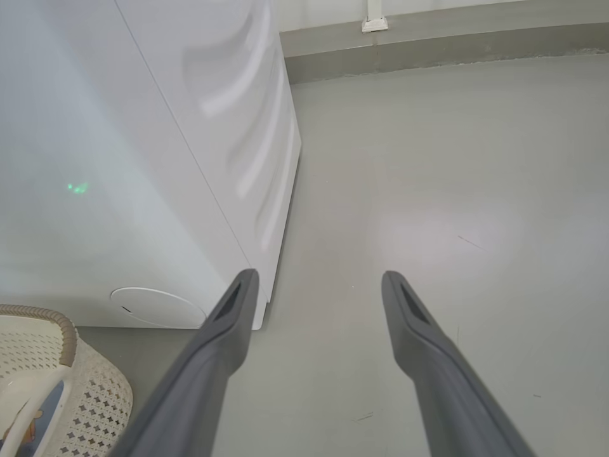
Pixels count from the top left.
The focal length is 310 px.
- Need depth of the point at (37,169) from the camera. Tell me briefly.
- The camera depth at the point at (37,169) is 201 millimetres.
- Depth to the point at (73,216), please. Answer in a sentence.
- The z-distance from the camera to the point at (73,216) is 234 millimetres.
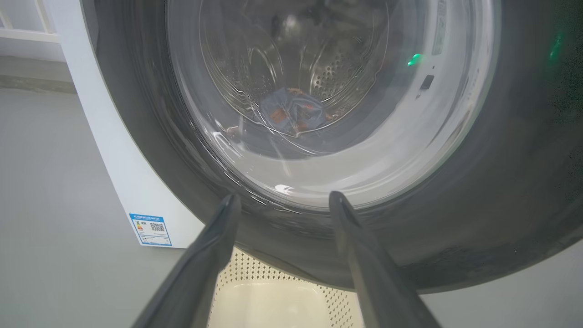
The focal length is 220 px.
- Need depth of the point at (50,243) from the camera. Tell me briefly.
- The camera depth at the point at (50,243) is 460 millimetres.
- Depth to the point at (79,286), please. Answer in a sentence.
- The z-distance from the camera to the point at (79,286) is 411 millimetres.
